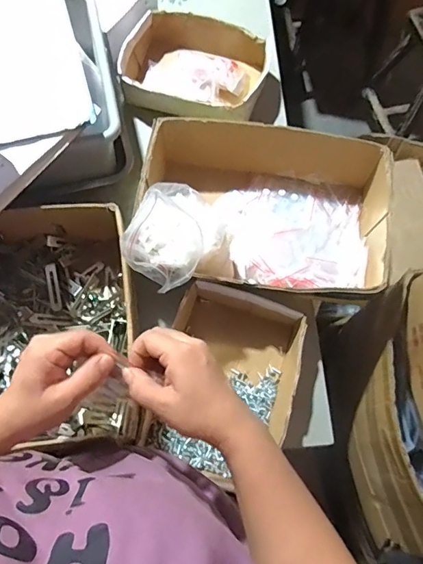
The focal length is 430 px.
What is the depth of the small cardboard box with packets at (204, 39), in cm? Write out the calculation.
Edge pixels: (116, 65), (268, 65)
True span ~ 26.4 cm
Span in pixels = 268 - 116 = 152 px
Depth = focal length * true span / span in pixels = 430 * 26.4 / 152 = 74.7 cm
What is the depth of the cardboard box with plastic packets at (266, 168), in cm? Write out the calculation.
Edge pixels: (136, 194), (387, 221)
True span ~ 37.2 cm
Span in pixels = sqrt((387 - 136)**2 + (221 - 194)**2) = 252 px
Depth = focal length * true span / span in pixels = 430 * 37.2 / 252 = 63.5 cm
